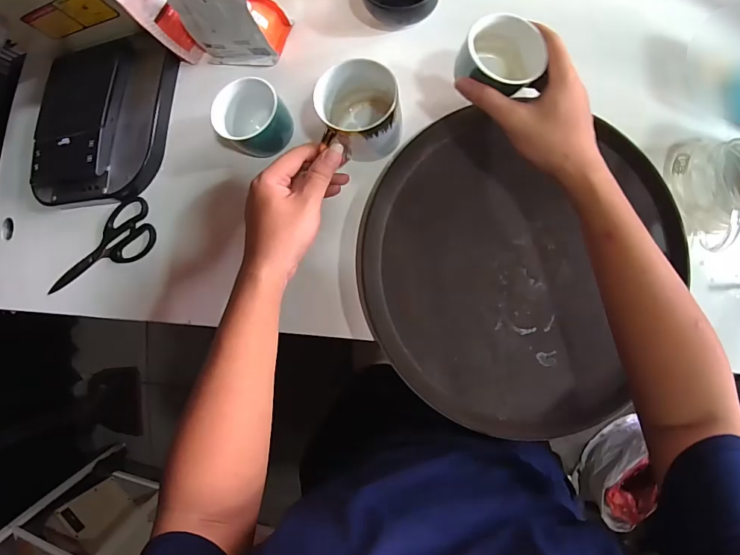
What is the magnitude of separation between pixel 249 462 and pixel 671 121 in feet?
1.864

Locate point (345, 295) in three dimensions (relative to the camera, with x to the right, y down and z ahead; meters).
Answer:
(-0.025, 0.019, 0.466)

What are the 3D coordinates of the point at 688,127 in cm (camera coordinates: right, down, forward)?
(36.8, -19.4, 42.7)

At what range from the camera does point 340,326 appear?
46.7 cm

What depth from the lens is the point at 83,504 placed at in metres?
1.091

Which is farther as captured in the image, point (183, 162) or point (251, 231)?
point (183, 162)

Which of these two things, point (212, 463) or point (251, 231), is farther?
point (251, 231)

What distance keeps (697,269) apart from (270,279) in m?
0.464

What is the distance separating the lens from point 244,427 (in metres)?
0.348

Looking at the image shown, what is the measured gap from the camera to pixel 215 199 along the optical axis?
1.601 ft

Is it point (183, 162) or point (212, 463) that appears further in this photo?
point (183, 162)

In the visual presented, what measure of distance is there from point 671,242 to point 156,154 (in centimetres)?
58.5

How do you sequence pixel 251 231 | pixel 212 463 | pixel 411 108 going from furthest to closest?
pixel 411 108 > pixel 251 231 > pixel 212 463

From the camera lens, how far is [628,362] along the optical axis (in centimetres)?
32.3

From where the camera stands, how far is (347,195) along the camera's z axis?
1.545 ft

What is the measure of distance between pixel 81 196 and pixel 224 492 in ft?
1.313

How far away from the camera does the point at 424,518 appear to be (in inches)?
10.03

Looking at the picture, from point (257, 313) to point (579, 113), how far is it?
30.2 centimetres

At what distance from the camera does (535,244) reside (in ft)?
1.441

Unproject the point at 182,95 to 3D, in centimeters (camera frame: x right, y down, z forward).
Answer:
(-22.7, -23.0, 50.1)

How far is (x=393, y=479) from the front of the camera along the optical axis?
0.308 metres

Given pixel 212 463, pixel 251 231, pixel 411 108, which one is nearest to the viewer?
pixel 212 463

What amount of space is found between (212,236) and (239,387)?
0.674 ft
